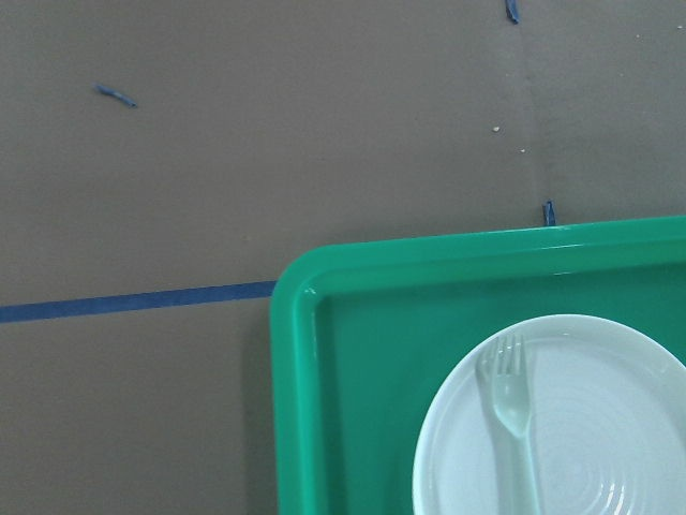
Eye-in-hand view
<question>Where along the depth axis is the spot at pixel <298, 107>, counting from the camera? Round it. Don't use digits.</question>
<answer>Thirty-four centimetres</answer>
<question>How far away does the spot at pixel <245, 270> sit from the point where this was shot? Round it. Don't use digits.</question>
<answer>Thirty-two centimetres</answer>
<question>distance from camera to the spot at pixel <536, 146>? Round it. Don't use digits.</question>
<answer>Thirty-five centimetres</answer>
<question>For this image, is the camera closer to the spot at pixel <341, 54> or not, when compared with the spot at pixel <638, 460>? Answer yes or no.</question>
<answer>No</answer>
<question>How far away from the viewer does the spot at pixel <397, 59> sit? Round it. Don't use digits.</question>
<answer>Thirty-six centimetres</answer>
